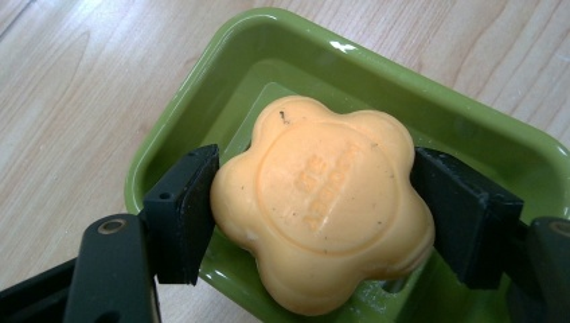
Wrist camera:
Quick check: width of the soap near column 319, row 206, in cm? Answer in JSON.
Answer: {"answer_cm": 5.1}
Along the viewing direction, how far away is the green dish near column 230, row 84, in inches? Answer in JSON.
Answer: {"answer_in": 4.7}
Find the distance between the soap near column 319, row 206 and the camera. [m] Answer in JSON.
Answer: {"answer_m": 0.066}
